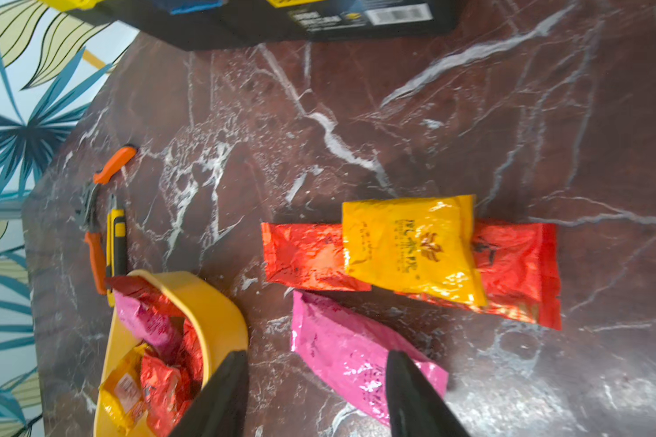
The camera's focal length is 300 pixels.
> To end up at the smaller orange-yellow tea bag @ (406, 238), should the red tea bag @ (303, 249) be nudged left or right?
Right.
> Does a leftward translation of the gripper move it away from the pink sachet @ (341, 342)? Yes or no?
Yes.
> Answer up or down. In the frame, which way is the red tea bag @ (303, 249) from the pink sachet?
Up.
